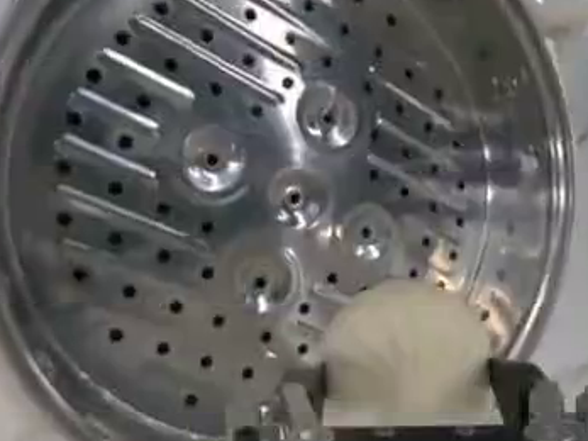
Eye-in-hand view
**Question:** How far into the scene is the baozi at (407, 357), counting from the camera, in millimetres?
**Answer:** roughly 189 millimetres

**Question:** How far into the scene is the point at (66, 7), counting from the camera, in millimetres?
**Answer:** roughly 266 millimetres

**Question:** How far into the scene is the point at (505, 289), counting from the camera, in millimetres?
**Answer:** roughly 325 millimetres

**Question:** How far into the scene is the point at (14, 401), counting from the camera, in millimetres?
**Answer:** roughly 241 millimetres

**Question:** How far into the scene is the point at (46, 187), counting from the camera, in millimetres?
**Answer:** roughly 280 millimetres

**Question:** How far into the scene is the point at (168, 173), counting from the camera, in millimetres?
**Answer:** roughly 301 millimetres

